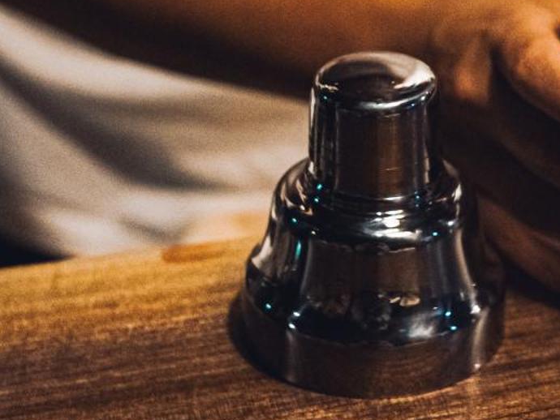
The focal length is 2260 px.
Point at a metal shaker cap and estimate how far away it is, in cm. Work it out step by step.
Location: (372, 248)
Edge pixels: (366, 394), (379, 53)
Size in the image = √((379 − 366)² + (394 − 53)²) = 341 px
Physical size ≈ 10.6 cm
Depth = focal length × physical size / size in the image = 2260 × 10.6 / 341 = 70.3 cm
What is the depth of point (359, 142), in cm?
68.9
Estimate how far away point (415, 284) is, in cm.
70.2
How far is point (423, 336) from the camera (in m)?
0.703
